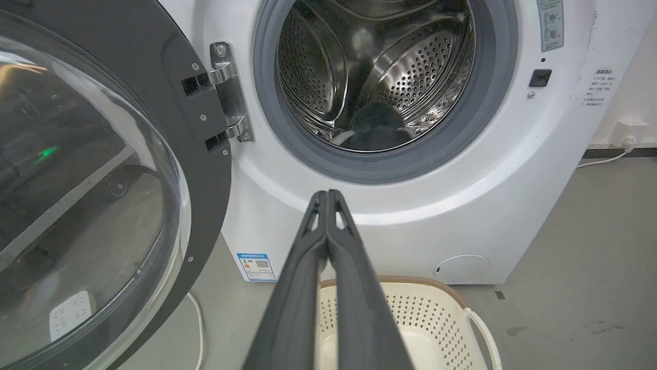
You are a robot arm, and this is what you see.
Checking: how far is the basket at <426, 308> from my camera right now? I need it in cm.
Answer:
Depth: 47.8 cm.
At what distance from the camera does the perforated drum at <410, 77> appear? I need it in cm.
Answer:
The perforated drum at <410, 77> sits about 67.3 cm away.
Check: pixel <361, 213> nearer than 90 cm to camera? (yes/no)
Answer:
Yes.
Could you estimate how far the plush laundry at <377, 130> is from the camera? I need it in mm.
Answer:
About 572 mm from the camera.
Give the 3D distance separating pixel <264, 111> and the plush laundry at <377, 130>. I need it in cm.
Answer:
Around 29.0 cm.
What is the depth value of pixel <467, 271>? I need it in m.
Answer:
Estimated at 0.533 m.
